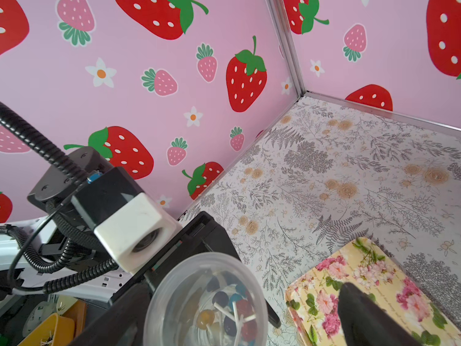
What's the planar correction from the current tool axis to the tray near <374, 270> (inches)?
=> Right: 10.1 in, then down: 9.3 in.
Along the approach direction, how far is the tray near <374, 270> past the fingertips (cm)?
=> 22.4 cm.
